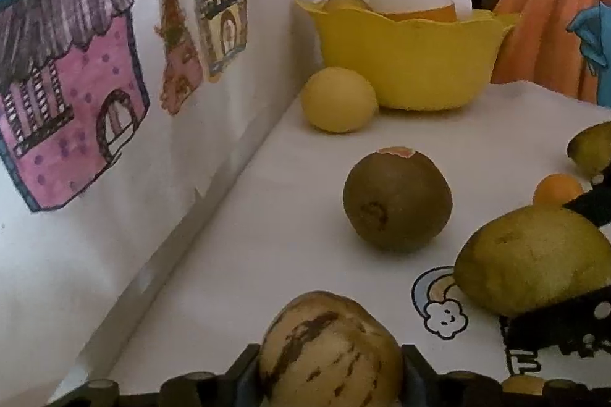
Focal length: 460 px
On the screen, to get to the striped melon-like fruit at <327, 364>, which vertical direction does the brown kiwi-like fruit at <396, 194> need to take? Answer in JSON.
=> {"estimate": "down"}
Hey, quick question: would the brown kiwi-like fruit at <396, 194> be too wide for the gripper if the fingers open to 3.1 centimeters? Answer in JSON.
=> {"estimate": true}
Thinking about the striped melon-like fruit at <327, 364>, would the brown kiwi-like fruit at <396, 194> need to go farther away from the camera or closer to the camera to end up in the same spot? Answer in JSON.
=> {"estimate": "closer"}
